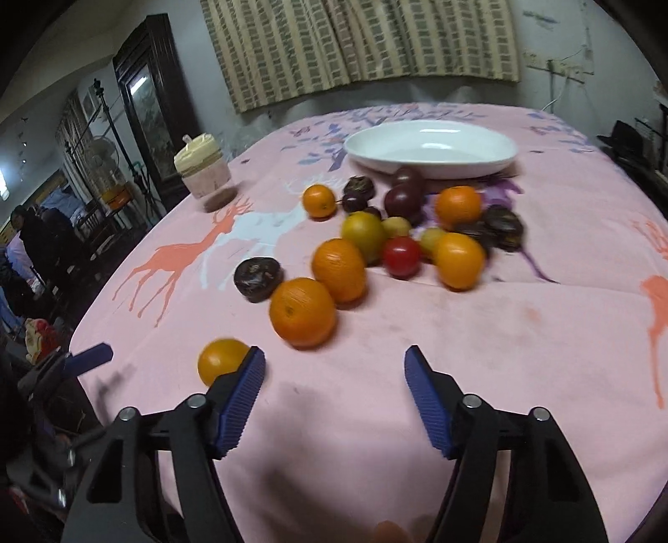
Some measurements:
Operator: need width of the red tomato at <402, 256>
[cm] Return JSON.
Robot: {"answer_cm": 3.0}
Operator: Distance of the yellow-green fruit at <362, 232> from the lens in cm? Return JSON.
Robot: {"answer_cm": 18.8}
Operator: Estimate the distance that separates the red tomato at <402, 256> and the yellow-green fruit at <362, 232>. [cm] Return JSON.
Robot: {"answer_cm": 3.4}
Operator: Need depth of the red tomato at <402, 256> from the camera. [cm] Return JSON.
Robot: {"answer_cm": 17.8}
